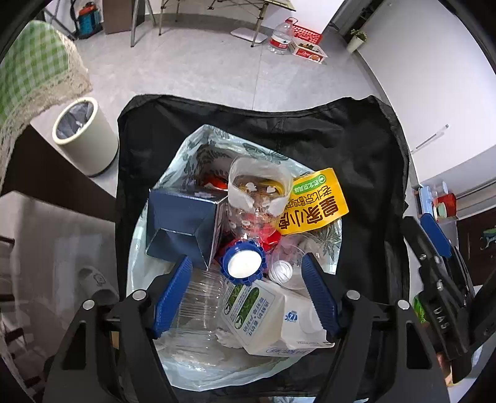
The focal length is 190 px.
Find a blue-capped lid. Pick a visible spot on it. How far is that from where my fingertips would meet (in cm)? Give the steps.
Where the fingertips would meet: at (244, 258), depth: about 13.1 cm
Blue-capped lid: at (243, 263), depth: about 20.5 cm
Forward = object depth - fingertip depth = 20.5 - 13.1 = 7.4 cm
Right of the fingertips: about -0.1 cm
Down from the fingertips: about 2.6 cm
Total distance = sqrt(forward^2 + right^2 + down^2) = sqrt(7.4^2 + (-0.1)^2 + 2.6^2) = 7.8 cm
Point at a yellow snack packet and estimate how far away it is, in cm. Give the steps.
Position in the image: (317, 202)
Edge pixels: (299, 177), (316, 228)
Apparent size = sqrt((316 - 299)^2 + (228 - 177)^2) = 54 px
Real size: about 5.8 cm
Distance from the camera = focal length * real size / apparent size = 190 * 5.8 / 54 = 20.4 cm
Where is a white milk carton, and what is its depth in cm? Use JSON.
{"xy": [272, 321], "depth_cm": 14.6}
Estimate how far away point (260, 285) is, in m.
0.185
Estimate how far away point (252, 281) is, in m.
0.197
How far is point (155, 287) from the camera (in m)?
0.076
